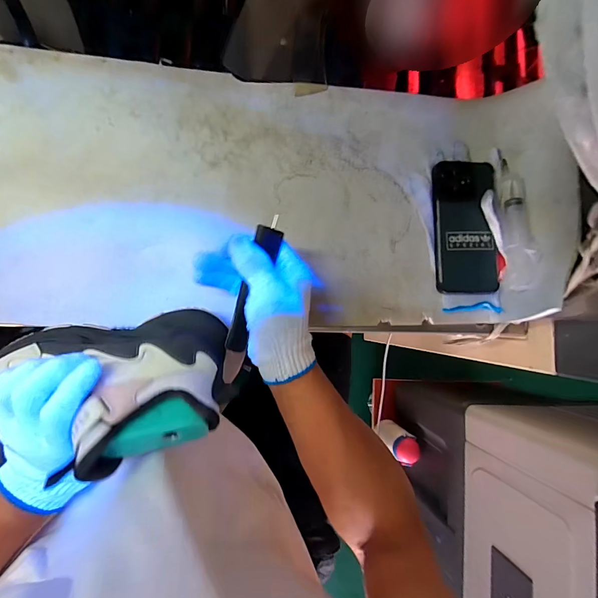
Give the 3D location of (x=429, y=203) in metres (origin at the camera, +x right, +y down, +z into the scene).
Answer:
(0.165, -0.120, 0.440)

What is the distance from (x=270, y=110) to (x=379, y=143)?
5.56 inches

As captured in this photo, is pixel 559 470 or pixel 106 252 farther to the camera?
pixel 559 470

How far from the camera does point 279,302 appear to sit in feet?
1.08

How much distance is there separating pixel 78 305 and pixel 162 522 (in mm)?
255

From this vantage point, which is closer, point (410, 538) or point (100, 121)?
point (410, 538)

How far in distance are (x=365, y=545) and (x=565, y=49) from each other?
0.44m

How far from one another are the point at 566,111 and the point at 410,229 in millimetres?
227

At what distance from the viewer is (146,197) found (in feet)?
1.30

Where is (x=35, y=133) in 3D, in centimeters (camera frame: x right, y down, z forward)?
(-28.6, -17.9, 38.0)

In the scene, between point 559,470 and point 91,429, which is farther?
point 559,470

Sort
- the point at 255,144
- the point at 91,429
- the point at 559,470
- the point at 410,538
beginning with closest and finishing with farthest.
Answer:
the point at 91,429, the point at 410,538, the point at 255,144, the point at 559,470

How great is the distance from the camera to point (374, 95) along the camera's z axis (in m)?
0.44

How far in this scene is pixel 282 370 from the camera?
34.6cm

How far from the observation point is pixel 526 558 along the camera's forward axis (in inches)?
21.74

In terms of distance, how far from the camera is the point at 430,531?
2.647ft

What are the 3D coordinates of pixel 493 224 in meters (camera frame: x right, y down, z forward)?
(0.236, -0.091, 0.424)

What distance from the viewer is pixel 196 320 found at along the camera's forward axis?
37.1cm

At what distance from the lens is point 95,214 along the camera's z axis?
1.260ft

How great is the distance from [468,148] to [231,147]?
302 millimetres

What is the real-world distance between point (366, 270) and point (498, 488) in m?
0.49

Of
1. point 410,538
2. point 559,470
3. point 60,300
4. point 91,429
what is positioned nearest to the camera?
point 91,429

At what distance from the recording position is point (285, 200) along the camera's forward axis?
16.61 inches
